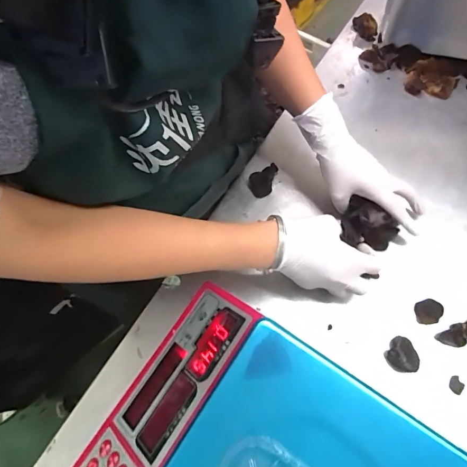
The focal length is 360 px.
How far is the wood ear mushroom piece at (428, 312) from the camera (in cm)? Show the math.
Endpoints: (414, 311), (443, 311)
True span ≈ 3.6 cm
Span in pixels = 443 − 414 = 29 px
Depth = focal length × true span / span in pixels = 360 × 3.6 / 29 = 44.7 cm
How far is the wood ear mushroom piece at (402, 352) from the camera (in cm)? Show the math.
Endpoints: (402, 336), (402, 373)
True span ≈ 4.2 cm
Span in pixels = 373 − 336 = 37 px
Depth = focal length × true span / span in pixels = 360 × 4.2 / 37 = 40.9 cm
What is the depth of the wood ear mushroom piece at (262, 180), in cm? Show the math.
Endpoints: (247, 185), (278, 170)
True span ≈ 4.9 cm
Span in pixels = √((278 − 247)² + (185 − 170)²) = 34 px
Depth = focal length × true span / span in pixels = 360 × 4.9 / 34 = 51.9 cm
